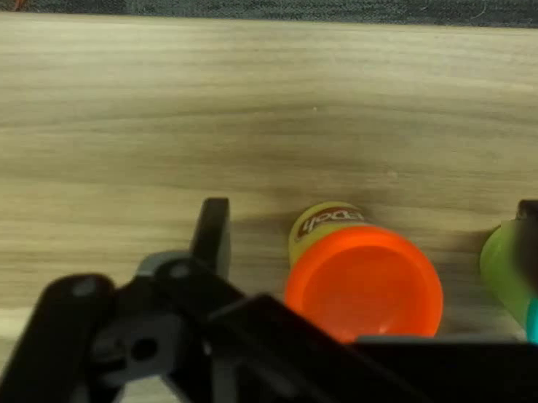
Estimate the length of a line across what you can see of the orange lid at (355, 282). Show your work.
True size ≈ 4.9 cm
Edge pixels: (286, 288), (438, 277)
Size in pixels = √((438 - 286)² + (288 - 277)²) = 152 px
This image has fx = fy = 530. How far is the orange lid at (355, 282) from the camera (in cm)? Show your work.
Distance from the camera = focal length × true size / size in pixels = 530 × 4.9 / 152 = 17.1 cm
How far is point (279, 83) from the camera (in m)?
0.21
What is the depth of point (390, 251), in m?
0.17
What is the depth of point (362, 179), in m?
0.22
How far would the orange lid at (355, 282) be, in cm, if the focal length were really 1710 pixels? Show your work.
Distance from the camera = focal length × true size / size in pixels = 1710 × 4.9 / 152 = 55.1 cm
